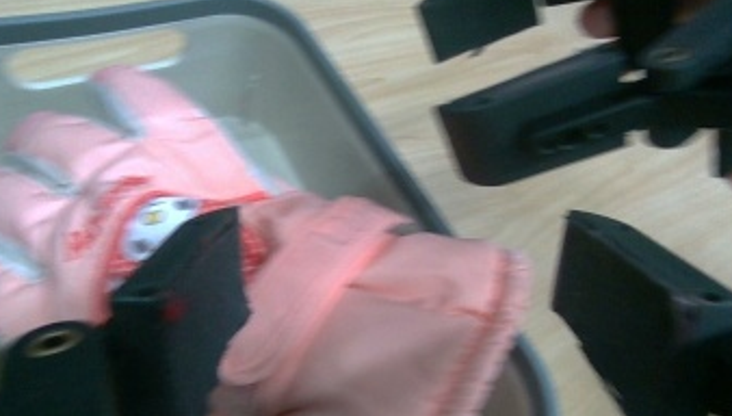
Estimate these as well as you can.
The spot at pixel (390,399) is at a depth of 113 millimeters.
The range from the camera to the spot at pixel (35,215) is 141 millimeters.
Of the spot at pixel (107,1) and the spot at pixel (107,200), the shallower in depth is the spot at pixel (107,200).
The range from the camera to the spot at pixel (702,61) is 93 millimeters.
